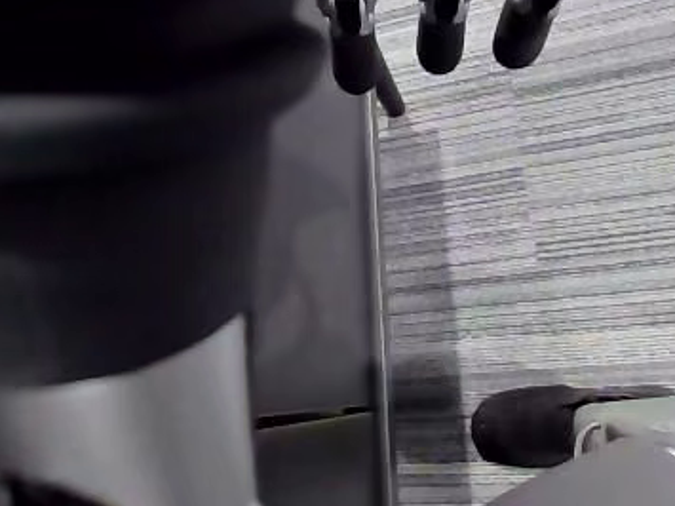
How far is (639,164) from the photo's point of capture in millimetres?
567

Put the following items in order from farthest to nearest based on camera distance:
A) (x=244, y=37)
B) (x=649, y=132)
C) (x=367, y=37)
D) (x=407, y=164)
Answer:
(x=407, y=164), (x=649, y=132), (x=367, y=37), (x=244, y=37)

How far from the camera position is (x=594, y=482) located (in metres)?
0.196

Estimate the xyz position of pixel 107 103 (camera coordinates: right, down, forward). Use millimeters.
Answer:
(-33, -22, 84)

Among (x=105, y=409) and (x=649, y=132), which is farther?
(x=649, y=132)

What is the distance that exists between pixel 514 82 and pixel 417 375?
33.9 cm

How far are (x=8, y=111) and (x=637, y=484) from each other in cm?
19.8

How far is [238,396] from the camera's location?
0.119m

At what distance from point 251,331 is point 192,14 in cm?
22.2

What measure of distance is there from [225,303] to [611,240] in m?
0.537

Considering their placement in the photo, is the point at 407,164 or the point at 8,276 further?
the point at 407,164

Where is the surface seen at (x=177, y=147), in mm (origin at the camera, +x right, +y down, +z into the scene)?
(-25, -17, 91)

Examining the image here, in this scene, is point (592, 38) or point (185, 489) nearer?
point (185, 489)

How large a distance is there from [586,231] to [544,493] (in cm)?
43.4

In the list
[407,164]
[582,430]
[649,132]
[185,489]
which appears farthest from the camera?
[407,164]

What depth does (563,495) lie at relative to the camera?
0.189m

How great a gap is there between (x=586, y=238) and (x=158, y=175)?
0.555 metres

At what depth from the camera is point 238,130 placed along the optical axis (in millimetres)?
94

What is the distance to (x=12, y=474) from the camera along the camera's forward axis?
132 millimetres

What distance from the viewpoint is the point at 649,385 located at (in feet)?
1.757

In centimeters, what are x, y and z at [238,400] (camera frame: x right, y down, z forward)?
(-1.9, 2.9, 12.0)

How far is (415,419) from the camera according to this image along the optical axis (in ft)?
1.954

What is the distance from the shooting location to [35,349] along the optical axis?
0.105 meters
